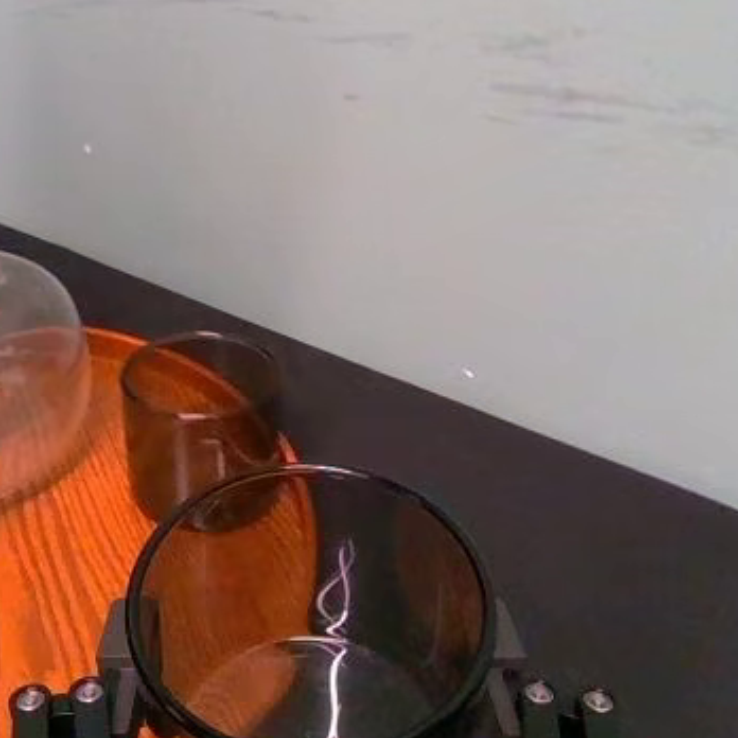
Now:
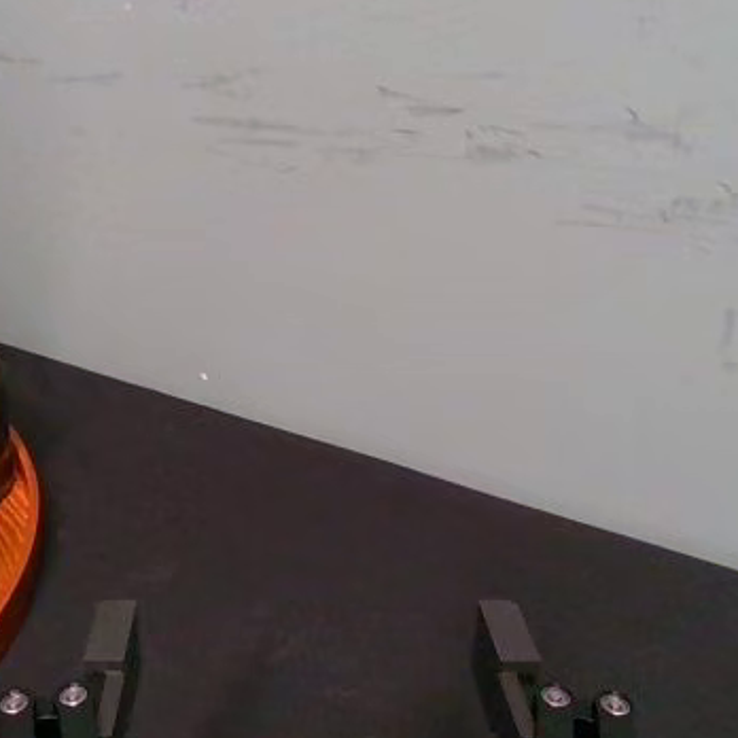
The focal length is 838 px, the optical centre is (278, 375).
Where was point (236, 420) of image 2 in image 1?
[508, 428]
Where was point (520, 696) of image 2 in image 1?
on the gripper
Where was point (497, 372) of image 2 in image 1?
out of view
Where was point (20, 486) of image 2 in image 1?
[289, 497]
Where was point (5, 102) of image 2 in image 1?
[270, 64]
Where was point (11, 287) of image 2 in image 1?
[257, 261]
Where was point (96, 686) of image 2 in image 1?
on the gripper
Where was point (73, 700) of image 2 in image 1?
on the gripper
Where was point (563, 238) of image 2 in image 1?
out of view
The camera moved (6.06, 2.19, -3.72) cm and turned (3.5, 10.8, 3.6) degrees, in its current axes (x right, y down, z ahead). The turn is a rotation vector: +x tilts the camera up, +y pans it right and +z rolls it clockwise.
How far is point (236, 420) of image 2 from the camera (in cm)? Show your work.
In image 1: (508, 428)
Lens distortion: small
With the camera's turn undone = (508, 428) rotated by (-3.5, -10.8, -3.6) degrees = (350, 468)
Disparity in x = 350 - 236 = 114 px
Pixels from centre = 350 - 278 = 72 px
Depth = (focal length * move right - pixels from centre * move ahead) / disparity = (838 * 6.06 - 72 * (-3.72)) / 114 = (5078.28 - (-267.84)) / 114 = 5346.12 / 114 = 46.9 cm
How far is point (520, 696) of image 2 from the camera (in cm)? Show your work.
In image 1: it moves with the camera, so can't triangulate
Estimated depth ~ 15.6 cm
